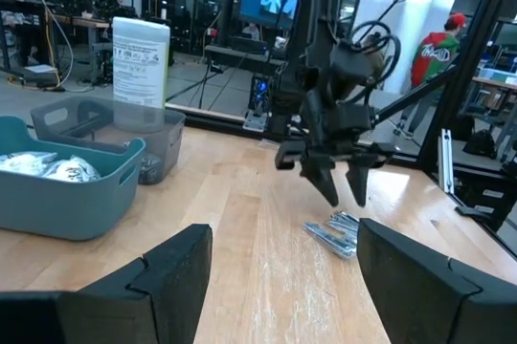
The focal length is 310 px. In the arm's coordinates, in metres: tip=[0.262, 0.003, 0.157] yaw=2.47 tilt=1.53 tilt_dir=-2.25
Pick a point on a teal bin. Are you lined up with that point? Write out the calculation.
Teal bin: at (13, 201)
Going straight down, the gripper lands: below the image
Offset right in the image ~ -0.227 m
Offset up in the image ~ 0.168 m
Image right, in the arm's axes = (cos(yaw), sin(yaw)) = (cos(2.47), sin(2.47)) = (-0.783, 0.622)
Image up, in the arm's axes = (-sin(yaw), cos(yaw)) = (-0.622, -0.783)
Move = offset right * image right + offset up * image up = -0.227 * (-0.783, 0.622) + 0.168 * (-0.622, -0.783) = (0.073, -0.273) m
Goal = tip + move = (0.262, 0.003) + (0.073, -0.273) = (0.335, -0.270) m
Length of the move = sqrt(0.073**2 + (-0.273)**2) = 0.283 m
Lined up (within 0.02 m)? 0.283 >= 0.02, so no
